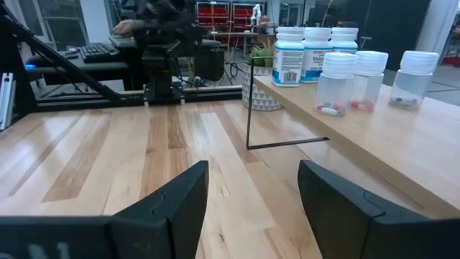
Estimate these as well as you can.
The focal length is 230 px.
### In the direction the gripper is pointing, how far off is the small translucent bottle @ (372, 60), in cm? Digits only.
17

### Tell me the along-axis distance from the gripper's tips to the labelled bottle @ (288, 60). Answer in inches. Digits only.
10

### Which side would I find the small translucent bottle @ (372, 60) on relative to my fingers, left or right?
right

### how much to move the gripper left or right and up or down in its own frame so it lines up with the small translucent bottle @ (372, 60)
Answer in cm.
right 14, up 4

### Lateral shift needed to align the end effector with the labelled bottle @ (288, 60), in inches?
right 3

